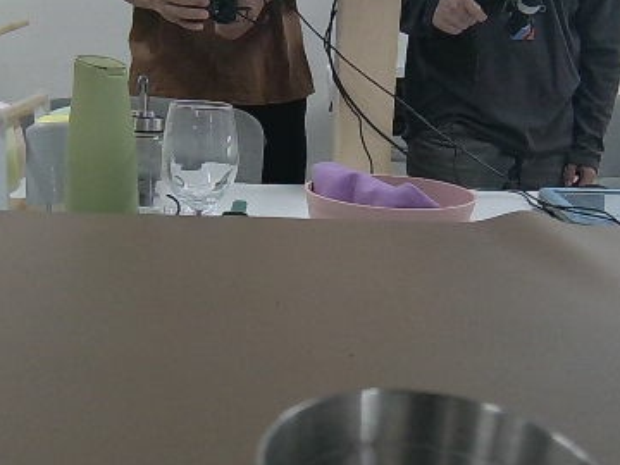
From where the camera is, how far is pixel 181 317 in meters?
0.48

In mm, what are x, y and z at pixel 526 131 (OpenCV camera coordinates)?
(457, -213, 1686)

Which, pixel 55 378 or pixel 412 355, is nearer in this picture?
pixel 55 378

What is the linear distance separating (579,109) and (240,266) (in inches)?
54.37

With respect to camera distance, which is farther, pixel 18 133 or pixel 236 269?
pixel 18 133

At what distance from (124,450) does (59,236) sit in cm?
34.3

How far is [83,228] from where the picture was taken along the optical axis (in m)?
0.67

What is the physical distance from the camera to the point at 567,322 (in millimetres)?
499

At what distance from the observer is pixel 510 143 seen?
1.69m

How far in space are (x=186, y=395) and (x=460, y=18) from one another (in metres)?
1.24

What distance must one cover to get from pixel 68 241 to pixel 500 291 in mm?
329

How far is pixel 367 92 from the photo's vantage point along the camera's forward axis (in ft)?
4.29

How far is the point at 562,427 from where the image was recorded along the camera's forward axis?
1.197ft

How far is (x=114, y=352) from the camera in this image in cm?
42.5

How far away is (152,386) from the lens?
389mm

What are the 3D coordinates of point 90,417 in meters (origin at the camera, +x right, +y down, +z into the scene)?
(-0.097, 0.082, 0.356)

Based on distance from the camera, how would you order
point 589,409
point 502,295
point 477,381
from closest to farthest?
point 589,409, point 477,381, point 502,295

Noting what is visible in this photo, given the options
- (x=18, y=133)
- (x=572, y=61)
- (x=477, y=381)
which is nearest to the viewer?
(x=477, y=381)

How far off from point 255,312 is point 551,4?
4.482ft

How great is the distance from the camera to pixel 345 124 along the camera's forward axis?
1.32m

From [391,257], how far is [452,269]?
1.96 inches

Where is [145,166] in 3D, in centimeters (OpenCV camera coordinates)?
(-18.2, -7.3, 89.2)

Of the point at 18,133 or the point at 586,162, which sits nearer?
the point at 18,133
